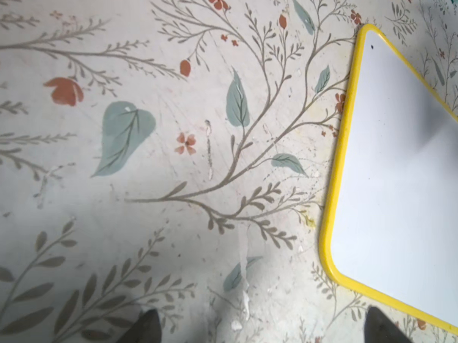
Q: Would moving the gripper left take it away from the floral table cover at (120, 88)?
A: No
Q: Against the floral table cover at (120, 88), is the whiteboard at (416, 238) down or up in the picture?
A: Down
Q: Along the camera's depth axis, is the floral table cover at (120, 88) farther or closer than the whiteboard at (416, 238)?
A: Closer
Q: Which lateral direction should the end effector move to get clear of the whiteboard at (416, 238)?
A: Left
